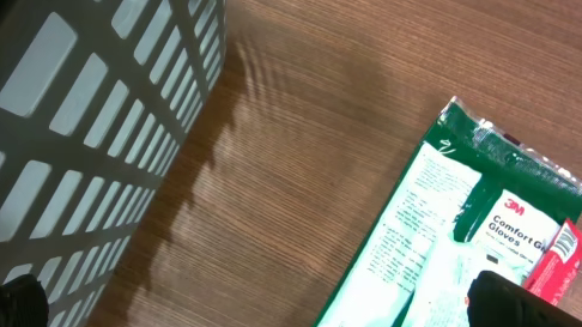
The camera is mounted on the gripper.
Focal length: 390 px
**Please determine whether the packet located at (446, 255) is closer to the camera than the grey slotted basket located at (62, 98).
A. No
B. Yes**
A.

**I need to know if point (285, 20) is closer than 20 centimeters to the camera.
A. No
B. Yes**
A.

**Tell me which of point (151, 6) and point (395, 30) is more distant from the lens.
A. point (395, 30)
B. point (151, 6)**
A.

**Estimate depth: point (410, 273).
A. 31.0 centimeters
B. 47.6 centimeters**
A.

